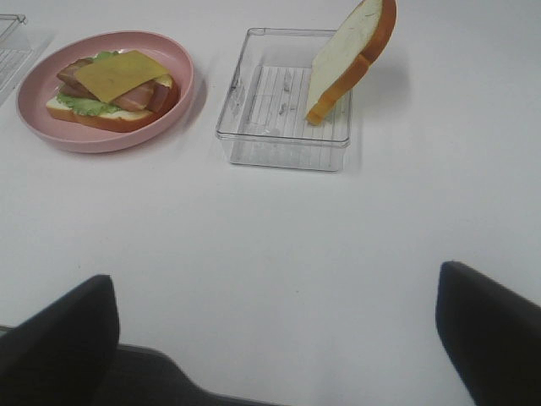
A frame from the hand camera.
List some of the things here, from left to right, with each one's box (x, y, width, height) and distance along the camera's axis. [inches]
1. clear plastic container: [0, 14, 46, 91], 23.7 in
2. pink plate: [18, 31, 176, 122], 20.6 in
3. open-faced sandwich: [46, 51, 134, 81], 18.7 in
4. white bread slice: [46, 78, 132, 55], 18.4 in
5. green lettuce leaf: [57, 93, 65, 23], 18.9 in
6. pink ham slice: [57, 58, 111, 54], 18.4 in
7. yellow cheese slice: [74, 51, 94, 52], 19.3 in
8. clear plastic container: [216, 28, 135, 143], 19.2 in
9. white bread slice: [306, 0, 90, 125], 16.2 in

